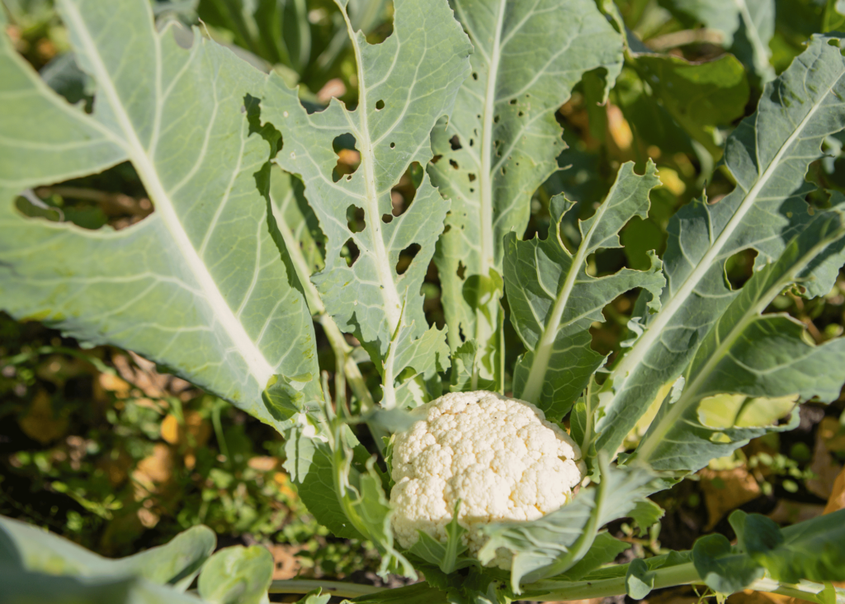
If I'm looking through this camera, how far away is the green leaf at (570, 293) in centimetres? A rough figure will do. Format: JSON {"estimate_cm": 51}
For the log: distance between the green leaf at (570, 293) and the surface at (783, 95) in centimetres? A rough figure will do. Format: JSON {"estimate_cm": 19}
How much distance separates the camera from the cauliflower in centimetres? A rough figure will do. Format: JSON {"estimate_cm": 46}
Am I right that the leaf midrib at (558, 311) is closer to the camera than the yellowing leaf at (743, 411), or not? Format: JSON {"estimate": true}
